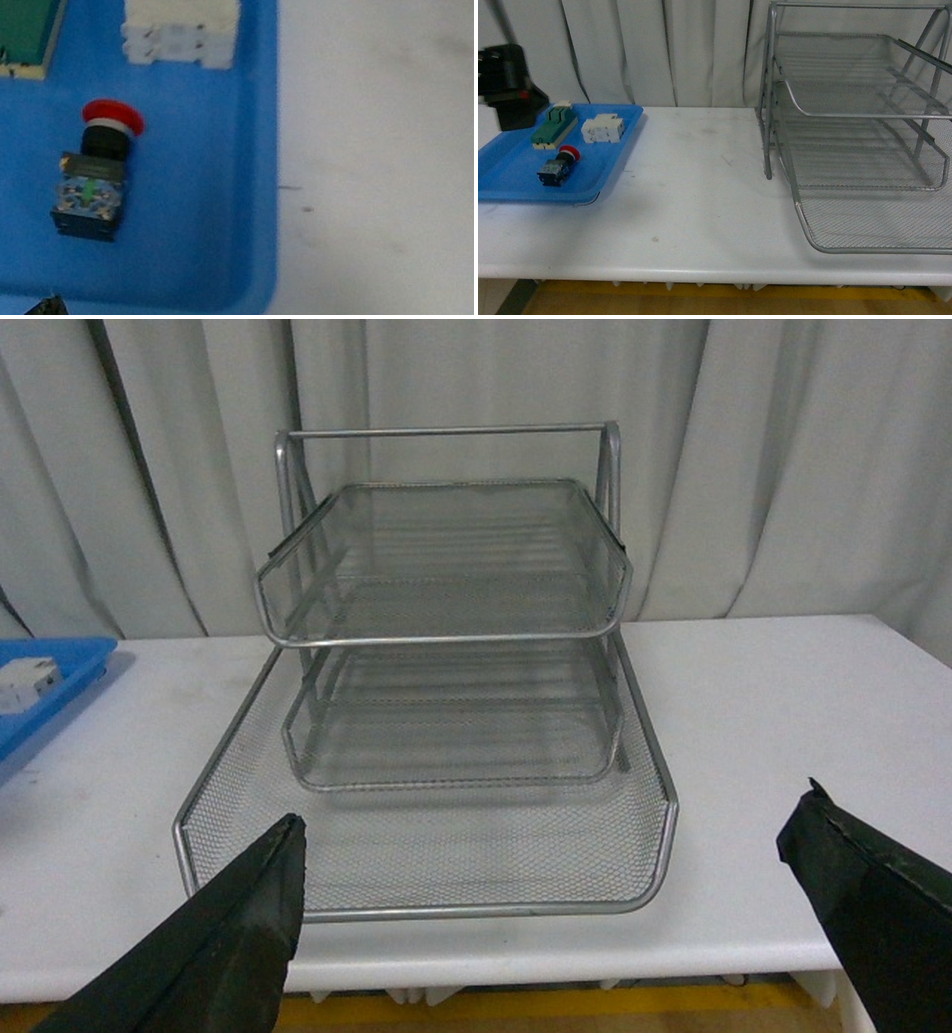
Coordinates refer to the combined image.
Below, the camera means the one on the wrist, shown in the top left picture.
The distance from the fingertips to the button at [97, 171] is 0.217 meters.
